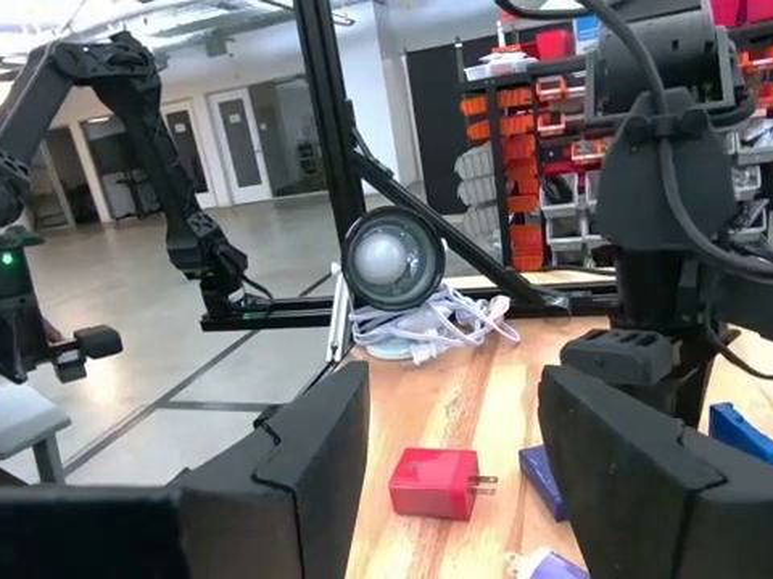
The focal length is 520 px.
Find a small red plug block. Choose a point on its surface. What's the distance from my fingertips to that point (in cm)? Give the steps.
Where the fingertips would meet: at (451, 378), depth ≈ 10.9 cm
Small red plug block: at (434, 481), depth ≈ 36.0 cm
Ahead = object depth - fingertip depth = 36.0 - 10.9 = 25.1 cm
Right of the fingertips ≈ 1.3 cm
Down from the fingertips ≈ 11.5 cm
Distance = √(ahead² + right² + down²) = √(25.1² + 1.3² + 11.5²) = 27.6 cm
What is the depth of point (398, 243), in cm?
56.7
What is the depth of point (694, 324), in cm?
31.5
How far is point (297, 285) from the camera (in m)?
3.329
